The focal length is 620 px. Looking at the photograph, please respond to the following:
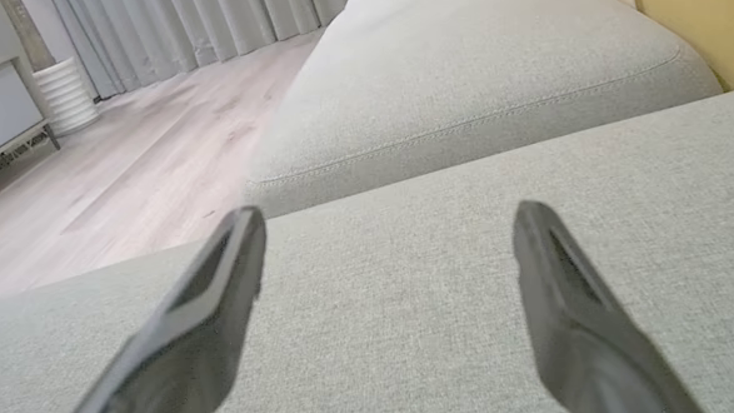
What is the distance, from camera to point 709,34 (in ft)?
2.185

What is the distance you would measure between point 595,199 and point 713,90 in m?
0.398

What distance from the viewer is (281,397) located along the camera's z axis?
0.287 metres

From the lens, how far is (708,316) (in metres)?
0.245

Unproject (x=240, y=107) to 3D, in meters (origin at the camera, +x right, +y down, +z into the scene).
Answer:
(-0.537, -0.424, 2.625)

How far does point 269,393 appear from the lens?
29.4 centimetres

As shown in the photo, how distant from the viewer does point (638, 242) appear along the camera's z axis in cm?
29.9

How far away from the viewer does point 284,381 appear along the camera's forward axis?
296 mm

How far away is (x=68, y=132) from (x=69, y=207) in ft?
4.826

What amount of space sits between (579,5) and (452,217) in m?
0.580

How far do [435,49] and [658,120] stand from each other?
17.13 inches

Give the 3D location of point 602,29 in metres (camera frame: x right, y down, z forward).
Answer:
(0.280, -0.211, 0.719)

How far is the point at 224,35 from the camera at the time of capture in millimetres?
3908

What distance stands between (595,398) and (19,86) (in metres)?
3.387

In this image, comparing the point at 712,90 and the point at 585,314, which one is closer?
the point at 585,314

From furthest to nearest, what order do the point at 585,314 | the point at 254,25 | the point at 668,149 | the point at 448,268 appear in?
the point at 254,25 → the point at 668,149 → the point at 448,268 → the point at 585,314

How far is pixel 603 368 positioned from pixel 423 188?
1.252ft

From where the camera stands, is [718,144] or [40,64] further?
[40,64]

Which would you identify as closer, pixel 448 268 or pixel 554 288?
pixel 554 288

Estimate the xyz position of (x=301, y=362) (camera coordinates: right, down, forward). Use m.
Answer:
(-0.031, 0.076, 0.305)

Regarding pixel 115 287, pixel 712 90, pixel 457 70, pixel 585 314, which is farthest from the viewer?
pixel 457 70

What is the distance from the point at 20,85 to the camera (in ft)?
9.674

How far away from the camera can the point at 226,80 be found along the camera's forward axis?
10.763 feet
